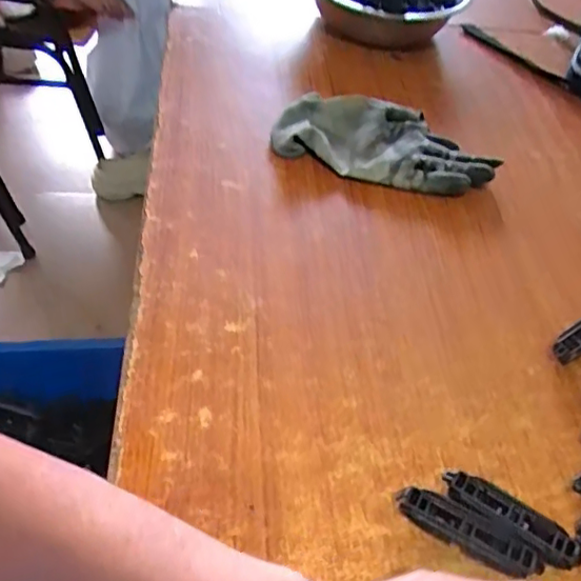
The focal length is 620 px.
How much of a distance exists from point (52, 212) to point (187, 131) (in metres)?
0.861

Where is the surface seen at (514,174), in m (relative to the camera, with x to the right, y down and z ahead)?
(0.216, -0.112, 0.600)

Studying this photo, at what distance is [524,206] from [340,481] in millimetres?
334

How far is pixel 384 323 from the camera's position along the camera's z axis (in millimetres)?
460

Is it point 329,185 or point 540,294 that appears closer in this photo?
point 540,294

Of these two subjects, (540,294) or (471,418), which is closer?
(471,418)

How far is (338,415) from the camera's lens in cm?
40.4

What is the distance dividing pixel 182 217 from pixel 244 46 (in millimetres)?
297

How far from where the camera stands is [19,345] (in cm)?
75.4

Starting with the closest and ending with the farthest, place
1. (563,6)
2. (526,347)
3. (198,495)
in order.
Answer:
(198,495) < (526,347) < (563,6)

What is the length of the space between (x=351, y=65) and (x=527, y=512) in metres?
0.555

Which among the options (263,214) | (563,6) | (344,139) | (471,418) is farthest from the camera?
(563,6)

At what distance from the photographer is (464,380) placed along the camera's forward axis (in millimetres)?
436

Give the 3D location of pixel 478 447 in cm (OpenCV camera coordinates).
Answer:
(12.1, 10.1, 39.9)

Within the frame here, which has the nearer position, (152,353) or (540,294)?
(152,353)

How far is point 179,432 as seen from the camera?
15.05 inches

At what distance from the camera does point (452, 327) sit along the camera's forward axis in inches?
18.35

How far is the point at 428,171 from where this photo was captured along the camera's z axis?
1.858ft

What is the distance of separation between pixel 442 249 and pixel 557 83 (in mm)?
357

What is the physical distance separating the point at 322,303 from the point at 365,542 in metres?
0.175

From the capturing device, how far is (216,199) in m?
0.531

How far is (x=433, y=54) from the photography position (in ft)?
2.406

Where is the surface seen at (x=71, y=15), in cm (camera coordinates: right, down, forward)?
(-43.9, -55.1, 124.1)
